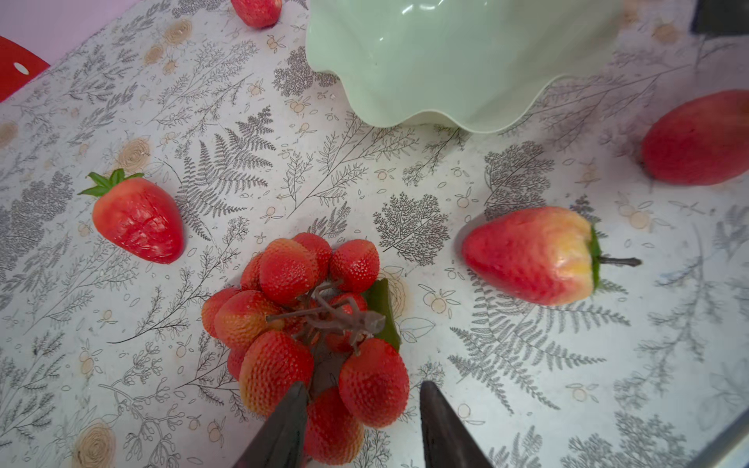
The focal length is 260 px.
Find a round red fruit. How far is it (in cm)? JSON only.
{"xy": [355, 260], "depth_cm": 18.0}
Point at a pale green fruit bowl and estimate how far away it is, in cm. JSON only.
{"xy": [448, 62], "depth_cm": 24.8}
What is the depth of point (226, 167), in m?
0.268
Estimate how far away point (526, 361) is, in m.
0.180
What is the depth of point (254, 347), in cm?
14.2
